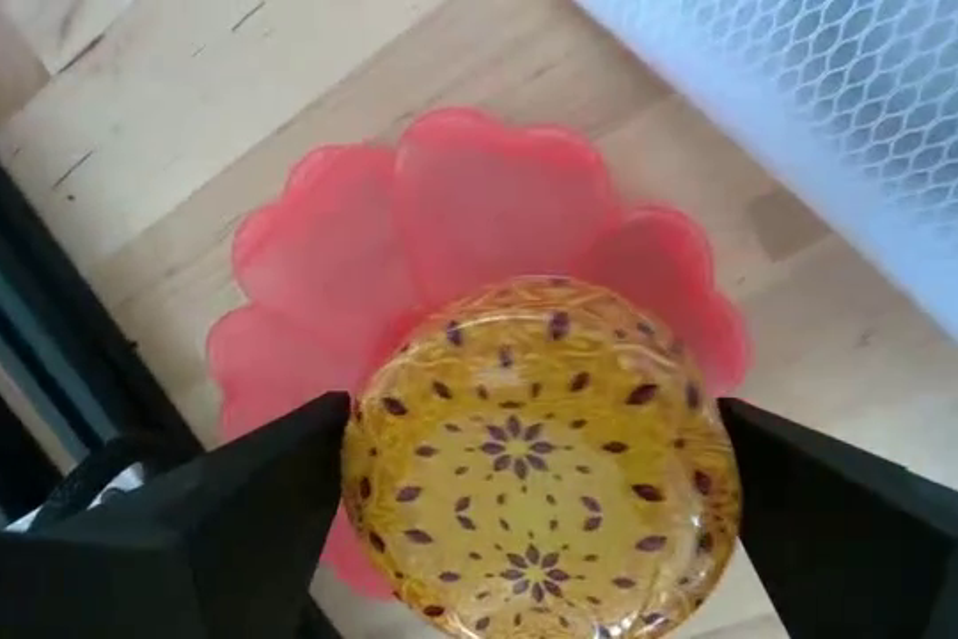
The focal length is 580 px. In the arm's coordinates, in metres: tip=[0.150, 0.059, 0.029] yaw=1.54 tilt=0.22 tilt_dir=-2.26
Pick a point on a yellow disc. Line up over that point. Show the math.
Yellow disc: pixel (540, 451)
Where the gripper would land: (533, 425)
Offset right in the picture ≈ 0.004 m
Offset up in the picture ≈ 0.007 m, ignoring height (the point only appears below the landing spot because of the viewpoint)
Picture right, in the arm's axes = (cos(yaw), sin(yaw)) = (cos(1.54), sin(1.54)) = (0.031, 1.000)
Picture up, in the arm's axes = (-sin(yaw), cos(yaw)) = (-1.000, 0.031)
Move = offset right * picture right + offset up * picture up = 0.004 * (0.031, 1.000) + 0.007 * (-1.000, 0.031) = (-0.007, 0.004) m
Goal = tip + move = (0.150, 0.059) + (-0.007, 0.004) = (0.143, 0.063) m
Distance to move = sqrt((-0.007)^2 + 0.004^2) = 0.008 m
Lined up already (within 0.02 m)? 0.008 < 0.02, so yes
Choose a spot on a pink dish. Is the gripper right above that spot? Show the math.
Pink dish: pixel (439, 212)
Where the gripper would land: (533, 425)
Offset right in the picture ≈ -0.024 m
Offset up in the picture ≈ 0.039 m
Picture right, in the arm's axes = (cos(yaw), sin(yaw)) = (cos(1.54), sin(1.54)) = (0.031, 1.000)
Picture up, in the arm's axes = (-sin(yaw), cos(yaw)) = (-1.000, 0.031)
Move = offset right * picture right + offset up * picture up = -0.024 * (0.031, 1.000) + 0.039 * (-1.000, 0.031) = (-0.040, -0.023) m
Goal = tip + move = (0.150, 0.059) + (-0.040, -0.023) = (0.110, 0.036) m
Distance to move = sqrt((-0.040)^2 + (-0.023)^2) = 0.046 m
Lined up (within 0.02 m)? 0.046 >= 0.02, so no
